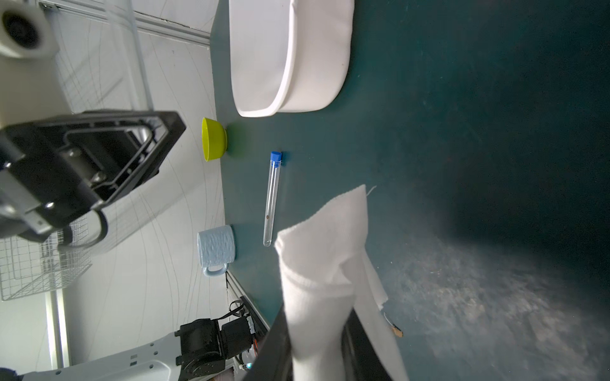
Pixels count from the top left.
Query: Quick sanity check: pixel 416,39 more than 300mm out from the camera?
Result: Nope.
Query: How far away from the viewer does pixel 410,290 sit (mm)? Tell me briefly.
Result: Estimated at 156mm.
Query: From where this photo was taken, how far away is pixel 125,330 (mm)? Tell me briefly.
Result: 589mm from the camera.
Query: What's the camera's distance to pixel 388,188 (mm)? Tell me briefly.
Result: About 166mm.
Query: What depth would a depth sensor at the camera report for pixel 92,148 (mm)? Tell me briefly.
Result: Approximately 159mm.
